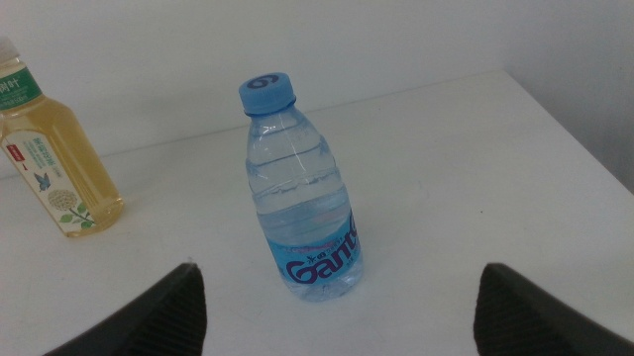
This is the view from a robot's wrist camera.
From the camera, how far is the spot at pixel column 359, row 280 in inches? 13.2
Depth to the spot at pixel column 90, row 39, please. (Unit: inches) 23.0
From where this photo was taken, how far away is the spot at pixel column 94, row 173 in inches? 18.6
What's the camera's distance to the spot at pixel column 512, row 318 in inches? 3.9
What's the distance from my viewpoint to the spot at pixel column 404, row 67 in inches? 24.2
Let me know the depth of the spot at pixel column 600, row 249. (Unit: inches) 12.2
Give me the depth of the spot at pixel column 45, row 57. (Unit: inches) 23.5
distance the spot at pixel column 359, row 280 and the spot at pixel column 600, row 249
(Unit: inches) 6.6
